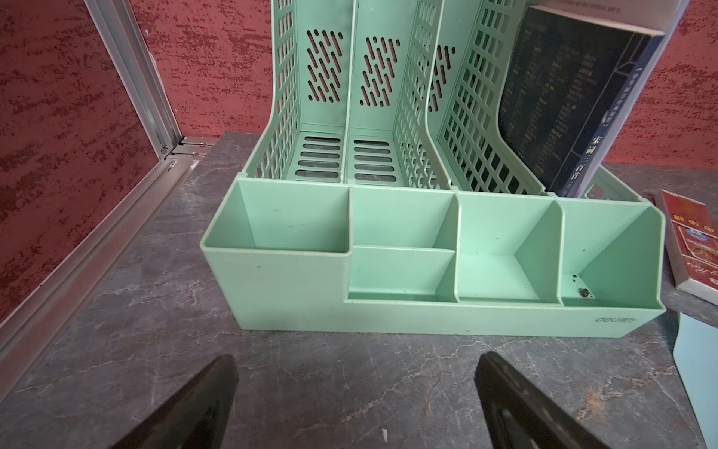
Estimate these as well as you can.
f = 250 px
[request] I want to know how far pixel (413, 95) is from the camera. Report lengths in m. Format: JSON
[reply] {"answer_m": 0.319}
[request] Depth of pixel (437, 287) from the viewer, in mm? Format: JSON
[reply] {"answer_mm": 208}
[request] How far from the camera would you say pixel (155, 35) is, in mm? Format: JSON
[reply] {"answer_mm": 342}
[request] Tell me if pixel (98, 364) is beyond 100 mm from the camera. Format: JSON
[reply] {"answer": true}
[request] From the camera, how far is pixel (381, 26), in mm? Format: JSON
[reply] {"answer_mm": 332}
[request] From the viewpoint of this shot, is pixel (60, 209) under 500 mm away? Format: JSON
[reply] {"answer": true}
